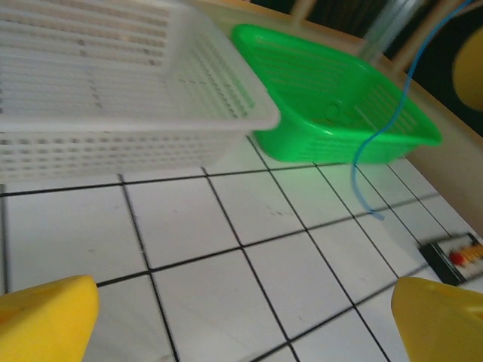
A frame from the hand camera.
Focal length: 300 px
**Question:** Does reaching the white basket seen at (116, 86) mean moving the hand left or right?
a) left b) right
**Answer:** a)

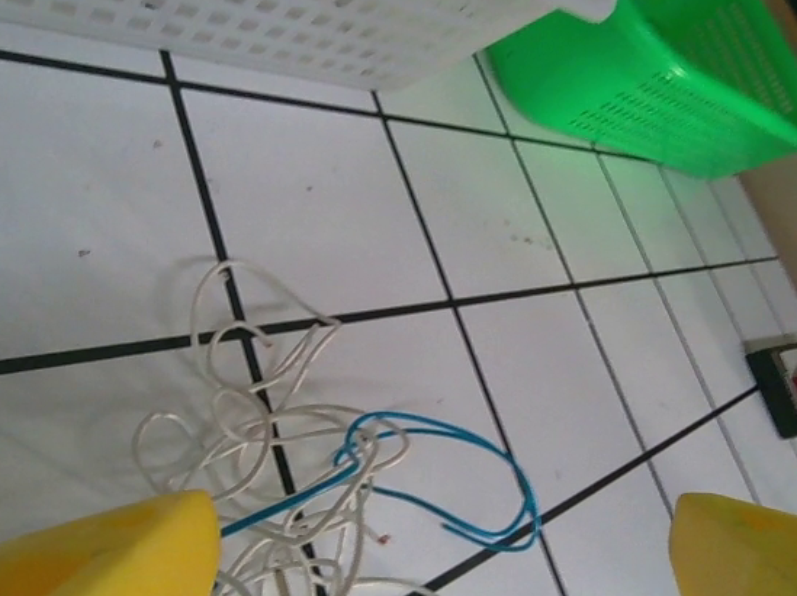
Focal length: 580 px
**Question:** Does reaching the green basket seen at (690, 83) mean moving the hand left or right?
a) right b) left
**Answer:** a)

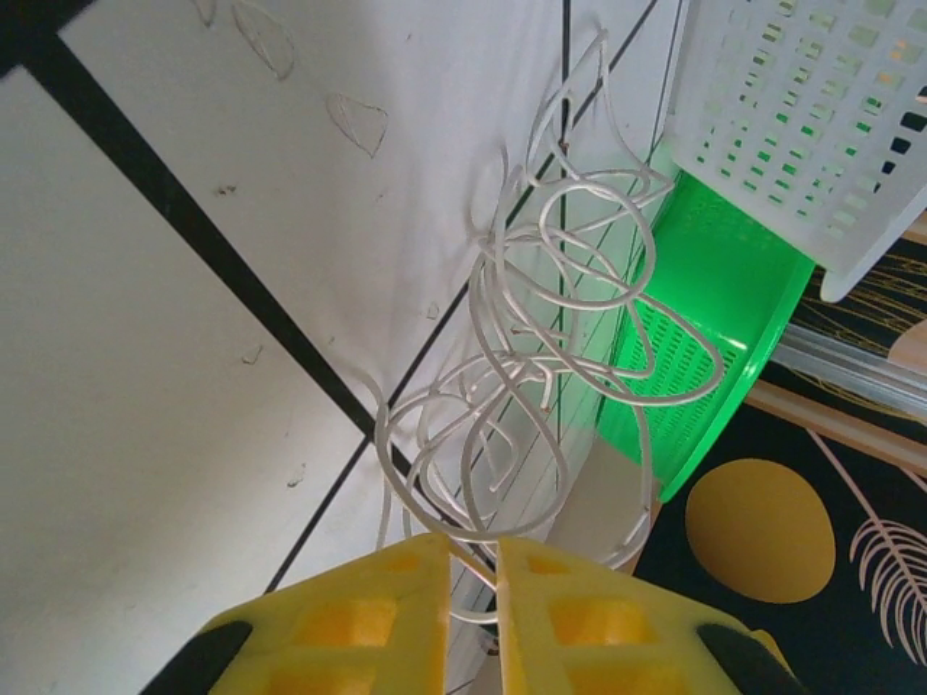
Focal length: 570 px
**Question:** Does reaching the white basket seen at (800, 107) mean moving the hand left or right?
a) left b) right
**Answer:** b)

